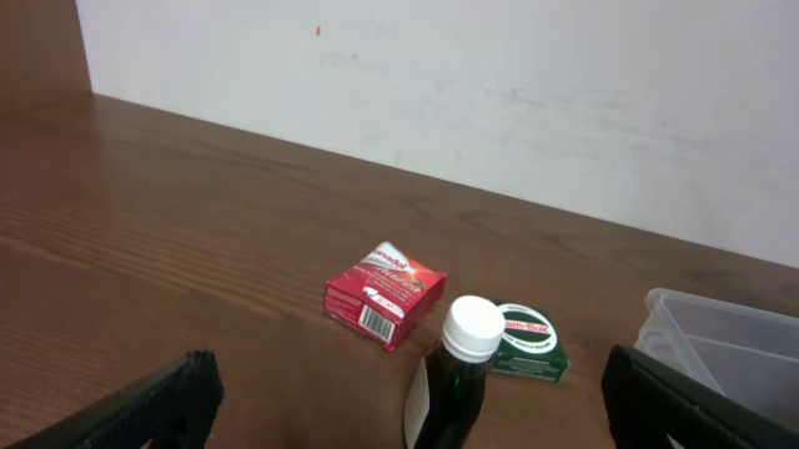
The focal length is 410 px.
Is there more horizontal room between the green packet seen at (x=531, y=357) and the left edge of the photo than between it and the right edge? Yes
Suppose a sound pulse were emitted from the camera. Which would it hit sooner, the bottle seen at (x=447, y=388) or the green packet seen at (x=531, y=357)? The bottle
Would telling the robot to swing its gripper rightward in the camera frame send it toward it or away from it, with respect to the green packet seen at (x=531, y=357)? Toward it
First claim: the white cap seen at (x=476, y=319) is closer to the camera than the green packet seen at (x=531, y=357). Second claim: the green packet seen at (x=531, y=357) is closer to the camera than the white cap seen at (x=476, y=319). Which should be rejected, the first claim or the second claim? The second claim
